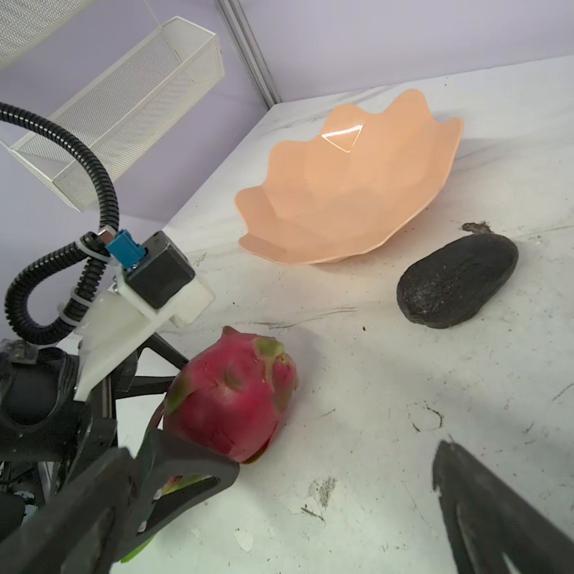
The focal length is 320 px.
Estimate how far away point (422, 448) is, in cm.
21.9
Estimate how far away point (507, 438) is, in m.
0.201
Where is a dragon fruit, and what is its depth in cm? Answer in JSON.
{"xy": [229, 393], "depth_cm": 21.5}
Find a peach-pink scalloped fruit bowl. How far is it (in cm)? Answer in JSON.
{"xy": [347, 184], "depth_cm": 42.9}
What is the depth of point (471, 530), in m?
0.076
